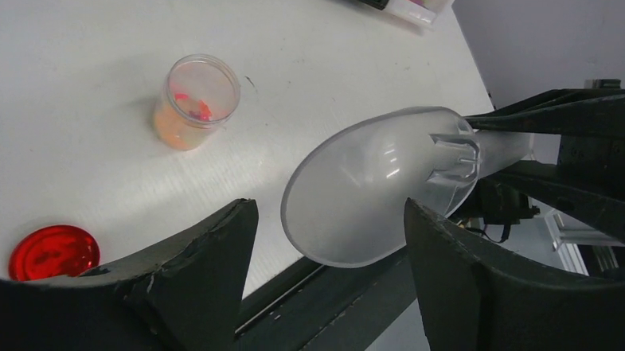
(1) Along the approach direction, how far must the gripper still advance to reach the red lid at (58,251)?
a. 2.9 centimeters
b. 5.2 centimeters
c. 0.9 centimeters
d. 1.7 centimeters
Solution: b.
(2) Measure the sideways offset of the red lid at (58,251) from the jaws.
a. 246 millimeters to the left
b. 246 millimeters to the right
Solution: a.
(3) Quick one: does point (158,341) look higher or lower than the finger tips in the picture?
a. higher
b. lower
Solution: b.
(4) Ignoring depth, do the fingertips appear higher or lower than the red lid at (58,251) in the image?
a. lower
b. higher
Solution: b.
